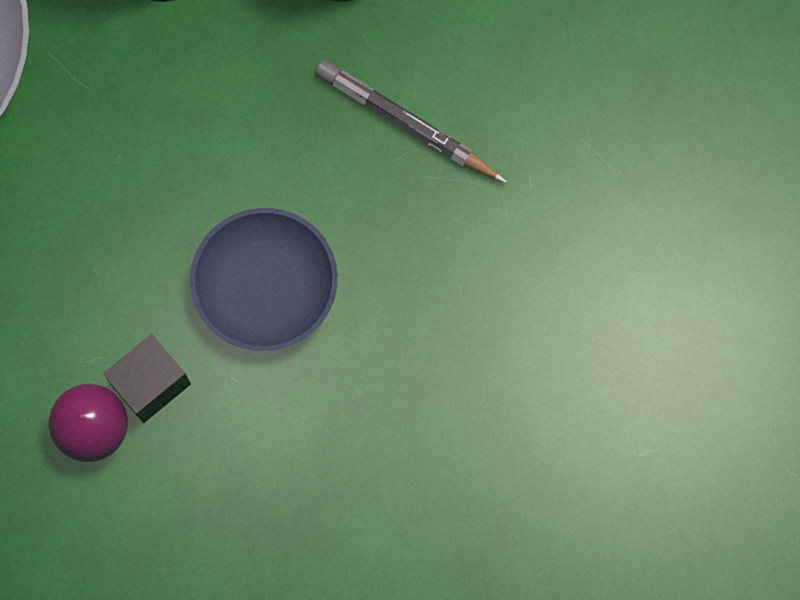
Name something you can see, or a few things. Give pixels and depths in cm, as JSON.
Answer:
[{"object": "bowl", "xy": [263, 279], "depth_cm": 112.2}, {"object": "block", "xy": [147, 378], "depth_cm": 107.9}]

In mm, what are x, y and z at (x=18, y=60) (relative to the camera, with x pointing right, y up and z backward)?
(-214, 134, -1113)

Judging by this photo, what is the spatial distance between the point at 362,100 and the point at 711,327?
0.237 m

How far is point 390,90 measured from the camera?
1152mm

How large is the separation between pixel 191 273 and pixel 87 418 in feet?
0.337

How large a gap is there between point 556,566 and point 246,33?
0.356 meters

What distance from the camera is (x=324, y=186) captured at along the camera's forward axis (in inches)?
44.83

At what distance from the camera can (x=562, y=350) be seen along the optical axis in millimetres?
1117

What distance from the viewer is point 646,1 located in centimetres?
116.5

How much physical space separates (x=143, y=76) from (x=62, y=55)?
0.049 meters

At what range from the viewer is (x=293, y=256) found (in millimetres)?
1125

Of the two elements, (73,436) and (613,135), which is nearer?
(73,436)

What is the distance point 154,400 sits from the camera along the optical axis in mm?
1081

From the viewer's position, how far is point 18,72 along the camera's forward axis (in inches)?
43.67

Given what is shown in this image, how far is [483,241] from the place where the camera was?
113.1 centimetres

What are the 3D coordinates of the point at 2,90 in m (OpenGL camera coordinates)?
(-0.224, 0.118, -1.119)
